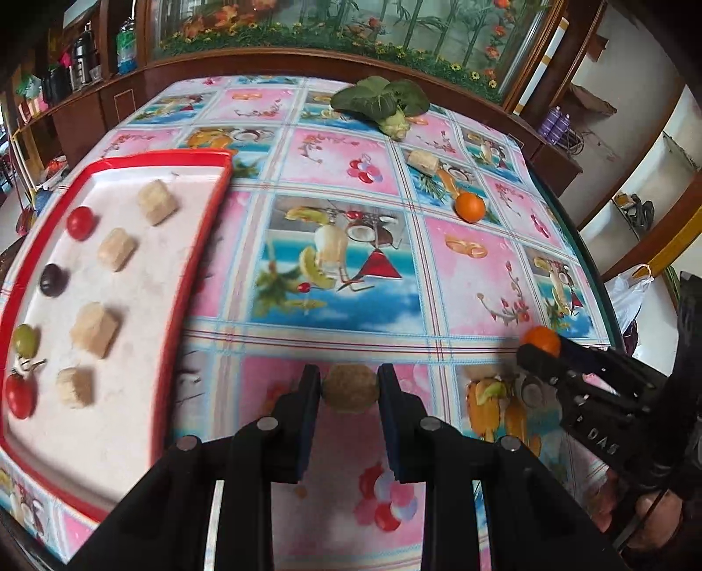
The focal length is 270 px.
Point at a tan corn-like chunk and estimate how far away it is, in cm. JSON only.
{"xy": [350, 391], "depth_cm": 10.9}
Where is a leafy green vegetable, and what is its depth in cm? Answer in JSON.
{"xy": [381, 103], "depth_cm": 29.4}
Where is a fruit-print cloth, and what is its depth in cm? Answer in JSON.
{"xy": [461, 281], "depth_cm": 21.9}
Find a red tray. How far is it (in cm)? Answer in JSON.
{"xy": [200, 246], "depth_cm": 15.5}
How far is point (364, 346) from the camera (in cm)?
17.2
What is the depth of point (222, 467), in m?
0.060
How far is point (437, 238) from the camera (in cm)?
23.8
